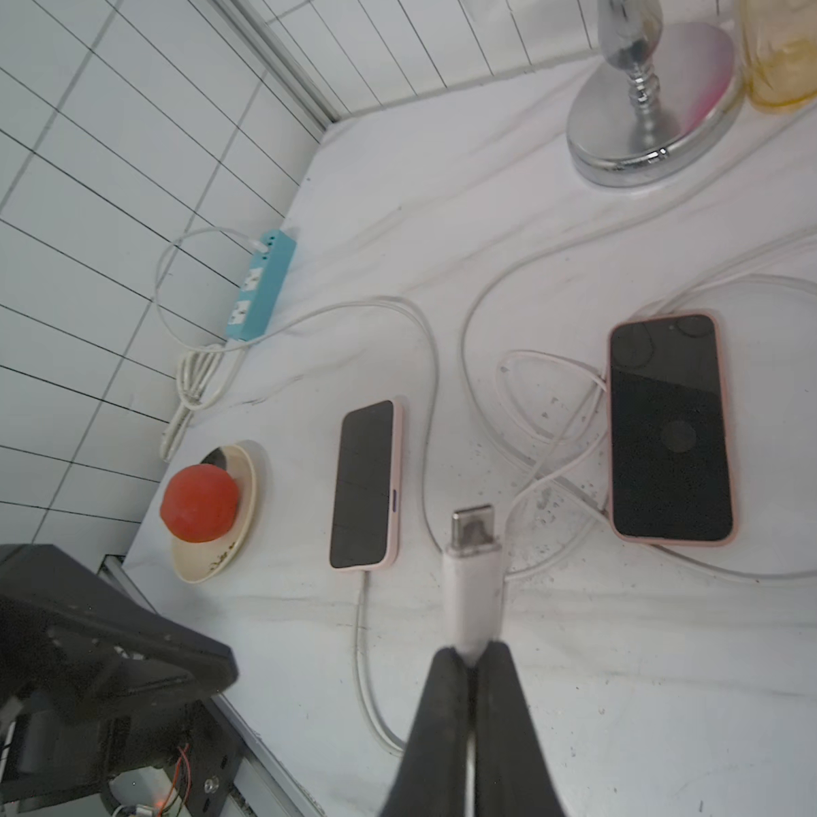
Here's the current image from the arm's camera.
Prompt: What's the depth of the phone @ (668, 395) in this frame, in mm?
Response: 312 mm.

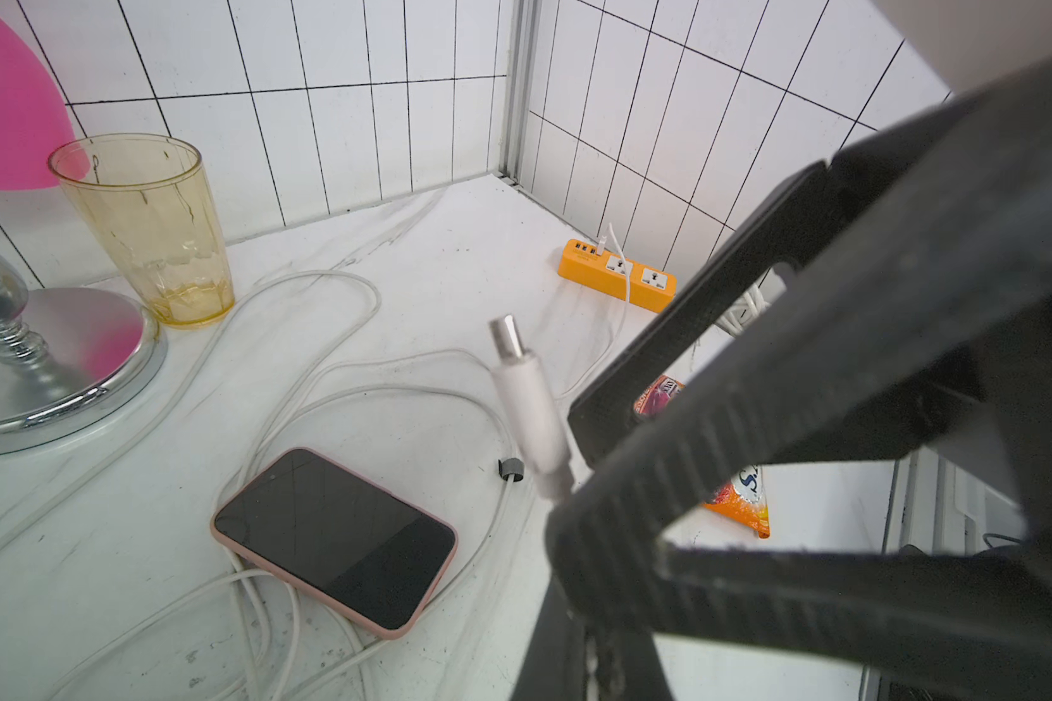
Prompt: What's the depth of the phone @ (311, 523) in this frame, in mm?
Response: 281 mm.

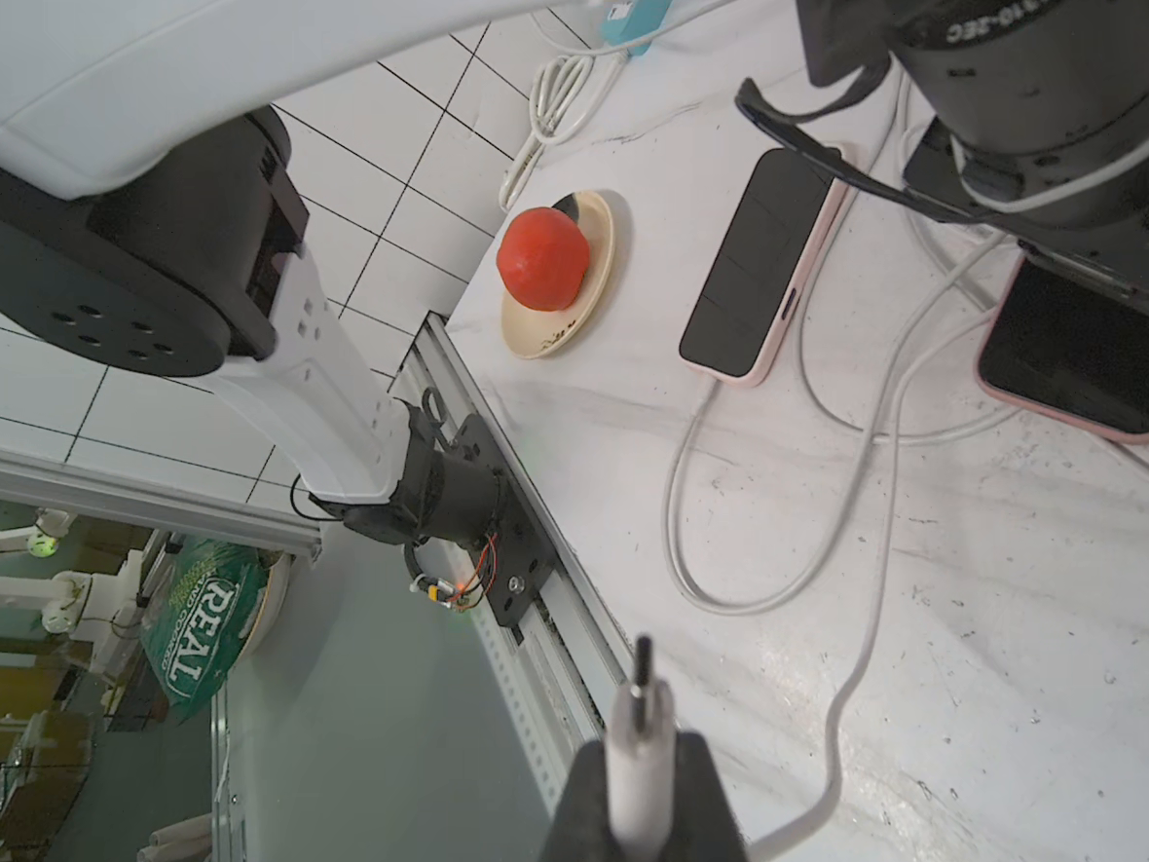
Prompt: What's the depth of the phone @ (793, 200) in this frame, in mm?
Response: 422 mm.

